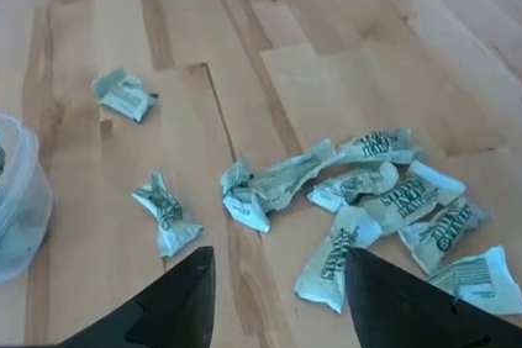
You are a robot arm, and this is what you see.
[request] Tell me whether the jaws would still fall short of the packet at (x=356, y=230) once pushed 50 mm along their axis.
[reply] Yes.
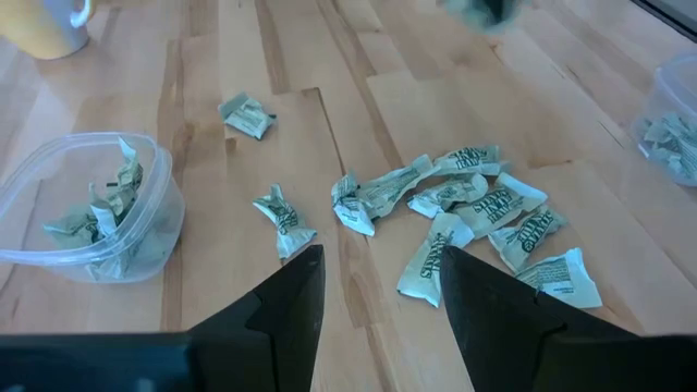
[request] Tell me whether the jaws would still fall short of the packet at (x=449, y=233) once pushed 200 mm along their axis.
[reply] No.
